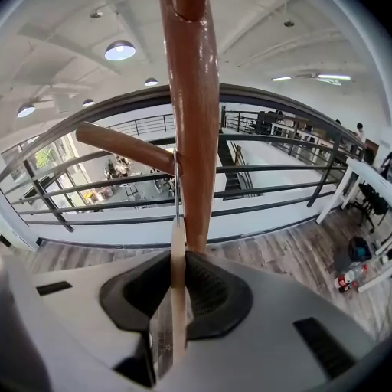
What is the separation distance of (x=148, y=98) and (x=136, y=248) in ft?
3.012

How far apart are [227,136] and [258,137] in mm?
174

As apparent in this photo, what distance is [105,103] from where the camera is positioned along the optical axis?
304 millimetres

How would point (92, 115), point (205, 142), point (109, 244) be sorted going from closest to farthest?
point (205, 142), point (92, 115), point (109, 244)

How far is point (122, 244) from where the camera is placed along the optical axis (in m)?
0.742

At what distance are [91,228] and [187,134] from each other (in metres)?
1.195

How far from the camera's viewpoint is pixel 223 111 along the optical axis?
16.444 ft

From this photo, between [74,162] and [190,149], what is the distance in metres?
0.744

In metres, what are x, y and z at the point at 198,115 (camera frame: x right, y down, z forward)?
(0.003, -0.061, 0.078)

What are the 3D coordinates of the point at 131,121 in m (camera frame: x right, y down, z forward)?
(-3.013, -3.605, 4.474)

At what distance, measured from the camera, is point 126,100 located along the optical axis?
0.321 m

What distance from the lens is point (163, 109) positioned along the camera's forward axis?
446.1cm

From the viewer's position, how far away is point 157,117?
4636 millimetres

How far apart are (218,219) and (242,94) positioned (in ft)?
2.884

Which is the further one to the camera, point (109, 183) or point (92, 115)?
point (109, 183)

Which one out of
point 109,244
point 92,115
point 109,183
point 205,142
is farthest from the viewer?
point 109,244

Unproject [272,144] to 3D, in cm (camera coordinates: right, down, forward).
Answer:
(241.2, -158.3, 319.3)

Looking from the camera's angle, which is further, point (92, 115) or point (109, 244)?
point (109, 244)

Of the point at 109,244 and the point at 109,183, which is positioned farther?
the point at 109,244

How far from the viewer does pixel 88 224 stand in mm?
770

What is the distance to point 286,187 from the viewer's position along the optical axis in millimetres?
785

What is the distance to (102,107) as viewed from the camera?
0.306 meters

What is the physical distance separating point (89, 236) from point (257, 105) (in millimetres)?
1471
